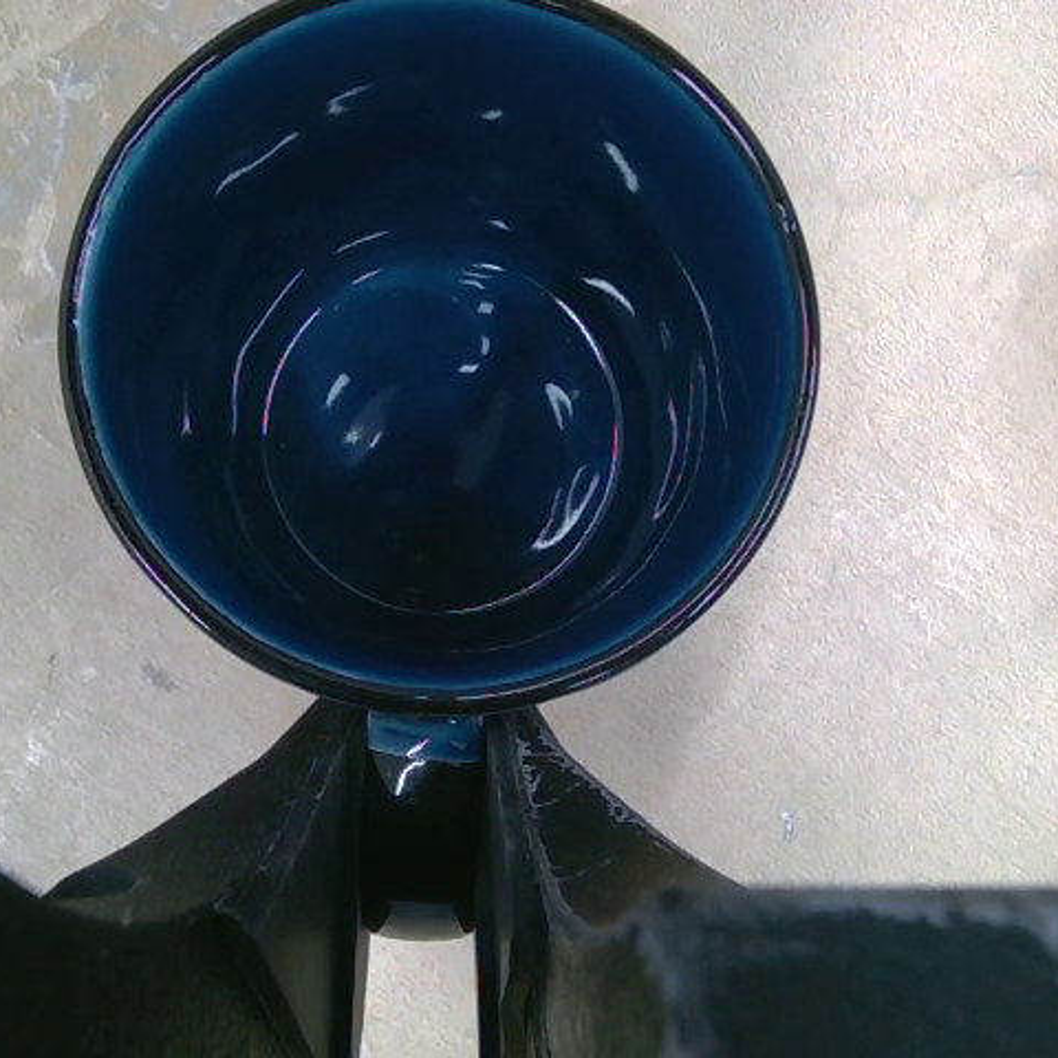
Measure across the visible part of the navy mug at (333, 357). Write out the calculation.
True size: about 8.8 cm
Edges: (62, 357), (816, 357)
Size in pixels = 816 - 62 = 754 px
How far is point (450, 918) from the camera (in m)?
0.120
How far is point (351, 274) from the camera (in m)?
0.155
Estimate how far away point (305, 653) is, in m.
0.110
